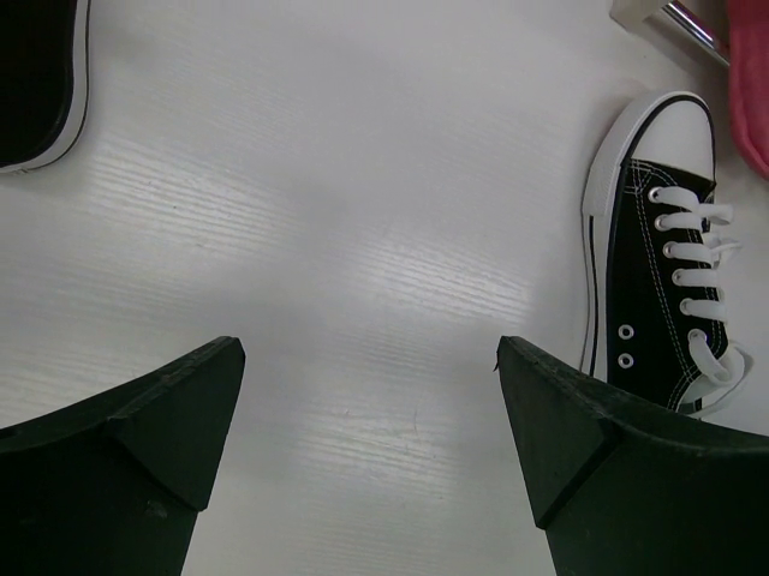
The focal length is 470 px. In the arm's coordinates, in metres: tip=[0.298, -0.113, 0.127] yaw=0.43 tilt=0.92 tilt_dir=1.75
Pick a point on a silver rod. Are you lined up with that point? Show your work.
Silver rod: pixel (690, 21)
Going straight down, the gripper lands at: (312, 321)
Gap right in the picture ≈ 0.235 m
Gap up in the picture ≈ 0.187 m
Picture right, in the arm's axes = (cos(yaw), sin(yaw)) = (cos(0.43), sin(0.43)) = (0.909, 0.417)
Picture up, in the arm's axes = (-sin(yaw), cos(yaw)) = (-0.417, 0.909)
Move = gap right × picture right + gap up × picture up = 0.235 × (0.909, 0.417) + 0.187 × (-0.417, 0.909) = (0.136, 0.268) m
New position = tip + move = (0.298, -0.113) + (0.136, 0.268) = (0.434, 0.155) m
Length of the move = √(0.136² + 0.268²) = 0.301 m
Lined up (within 0.02 m)? 0.301 ≥ 0.02, so no
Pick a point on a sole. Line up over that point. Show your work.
Sole: pixel (70, 132)
Going straight down, the gripper lands at: (312, 321)
Gap right in the picture ≈ -0.111 m
Gap up in the picture ≈ 0.088 m
Picture right, in the arm's axes = (cos(yaw), sin(yaw)) = (cos(0.43), sin(0.43)) = (0.909, 0.417)
Picture up, in the arm's axes = (-sin(yaw), cos(yaw)) = (-0.417, 0.909)
Move = gap right × picture right + gap up × picture up = -0.111 × (0.909, 0.417) + 0.088 × (-0.417, 0.909) = (-0.138, 0.034) m
New position = tip + move = (0.298, -0.113) + (-0.138, 0.034) = (0.160, -0.079) m
Length of the move = √((-0.138)² + 0.034²) = 0.142 m
Already lined up (within 0.02 m)? 0.142 ≥ 0.02, so no
